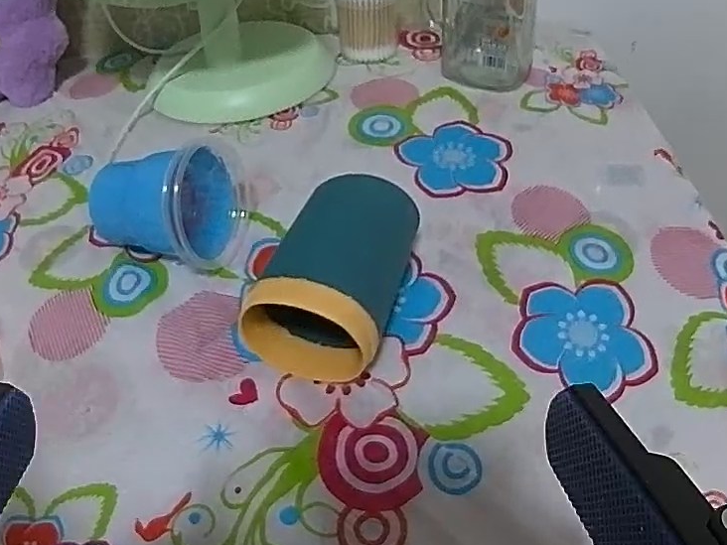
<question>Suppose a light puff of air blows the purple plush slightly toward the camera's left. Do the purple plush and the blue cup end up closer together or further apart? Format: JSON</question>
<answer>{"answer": "further apart"}</answer>
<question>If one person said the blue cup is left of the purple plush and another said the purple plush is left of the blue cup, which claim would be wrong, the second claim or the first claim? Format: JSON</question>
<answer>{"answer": "the first claim"}</answer>
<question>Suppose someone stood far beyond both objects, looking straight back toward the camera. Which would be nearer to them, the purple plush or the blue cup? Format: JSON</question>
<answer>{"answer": "the purple plush"}</answer>
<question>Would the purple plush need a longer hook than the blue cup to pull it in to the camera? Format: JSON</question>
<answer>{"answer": "yes"}</answer>
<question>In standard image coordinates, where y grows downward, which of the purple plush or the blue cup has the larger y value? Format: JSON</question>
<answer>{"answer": "the blue cup"}</answer>
